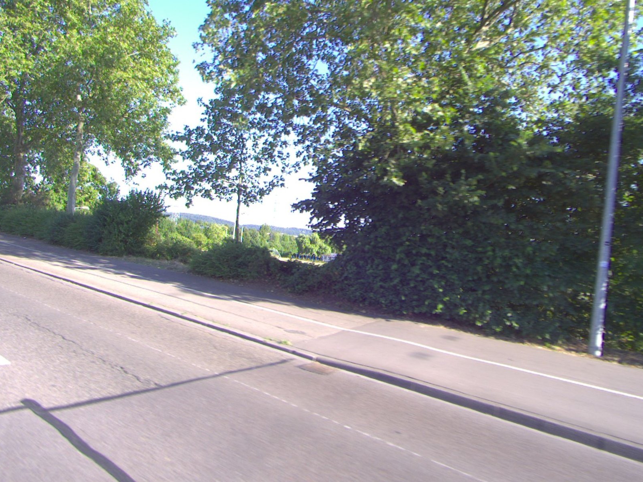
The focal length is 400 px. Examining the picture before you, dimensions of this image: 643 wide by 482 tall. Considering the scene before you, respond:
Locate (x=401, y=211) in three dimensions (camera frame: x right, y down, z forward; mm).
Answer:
(1988, -686, 9756)

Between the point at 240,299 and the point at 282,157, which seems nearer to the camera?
the point at 240,299

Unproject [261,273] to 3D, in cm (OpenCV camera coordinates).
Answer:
(-199, 104, 1314)

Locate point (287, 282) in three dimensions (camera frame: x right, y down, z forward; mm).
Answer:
(-1043, 1264, 12444)

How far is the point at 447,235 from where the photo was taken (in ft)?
30.2

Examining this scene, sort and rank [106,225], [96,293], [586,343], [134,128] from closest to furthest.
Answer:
[586,343] → [96,293] → [106,225] → [134,128]

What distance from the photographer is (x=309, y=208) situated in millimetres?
11951

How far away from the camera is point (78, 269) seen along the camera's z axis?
12735 millimetres

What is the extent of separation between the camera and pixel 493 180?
322 inches

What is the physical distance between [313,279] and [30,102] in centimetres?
1970

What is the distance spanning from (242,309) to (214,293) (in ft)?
7.11

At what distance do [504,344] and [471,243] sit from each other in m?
2.19

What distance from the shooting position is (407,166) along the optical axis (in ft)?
28.4

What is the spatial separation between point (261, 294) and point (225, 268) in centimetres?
243

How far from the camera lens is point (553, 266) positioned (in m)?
8.54

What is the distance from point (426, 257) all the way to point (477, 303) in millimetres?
1530

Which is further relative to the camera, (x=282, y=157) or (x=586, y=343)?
(x=282, y=157)

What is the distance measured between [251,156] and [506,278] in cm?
1014

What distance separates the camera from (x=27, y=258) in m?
14.2

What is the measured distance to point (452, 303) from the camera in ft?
29.6

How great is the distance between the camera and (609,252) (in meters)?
7.75

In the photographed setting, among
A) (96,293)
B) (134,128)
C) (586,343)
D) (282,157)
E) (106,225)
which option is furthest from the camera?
(134,128)

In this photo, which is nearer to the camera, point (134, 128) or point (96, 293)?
point (96, 293)
